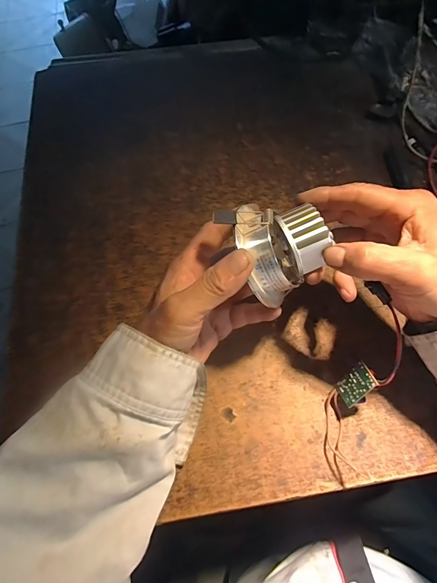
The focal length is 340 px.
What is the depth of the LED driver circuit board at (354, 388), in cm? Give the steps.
Edge pixels: (342, 401), (372, 372)
Actual span ≈ 3.6 cm
Apparent span = sqrt((372 - 342)^2 + (401 - 372)^2) = 42 px
Distance = focal length * actual span / apparent span = 340 * 3.6 / 42 = 29.1 cm
